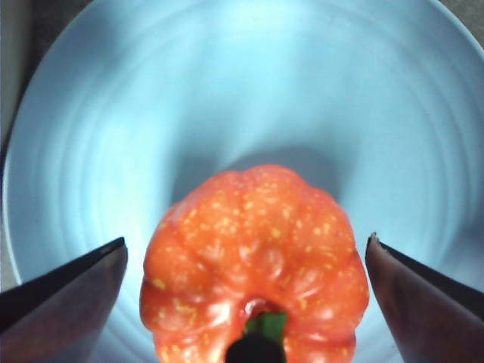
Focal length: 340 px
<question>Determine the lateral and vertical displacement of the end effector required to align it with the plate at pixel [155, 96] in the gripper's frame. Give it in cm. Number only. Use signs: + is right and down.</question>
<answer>[-4.1, -5.3]</answer>
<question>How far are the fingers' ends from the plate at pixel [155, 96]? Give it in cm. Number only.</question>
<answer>7.7</answer>
